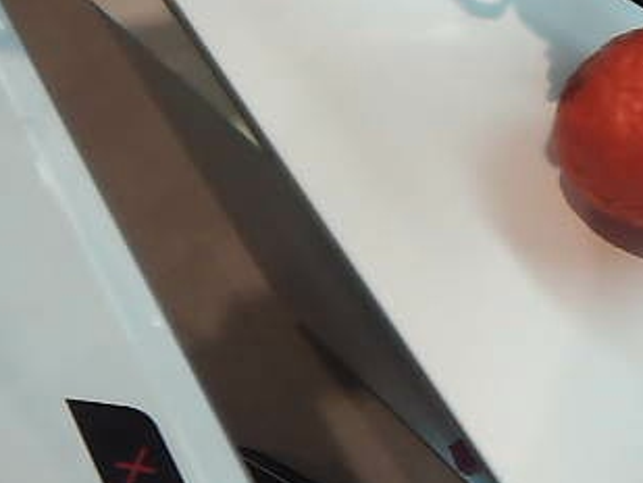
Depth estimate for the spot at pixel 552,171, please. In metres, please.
It's 0.384 metres away.
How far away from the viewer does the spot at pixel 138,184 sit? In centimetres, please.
The depth is 137.6 centimetres.
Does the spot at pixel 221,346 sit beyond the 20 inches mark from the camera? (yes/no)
yes
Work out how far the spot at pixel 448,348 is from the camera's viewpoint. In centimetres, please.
Maybe 35.9 centimetres.
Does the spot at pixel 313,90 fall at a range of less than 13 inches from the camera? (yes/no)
no
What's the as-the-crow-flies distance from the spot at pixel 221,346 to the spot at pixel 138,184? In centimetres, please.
approx 28.5 centimetres
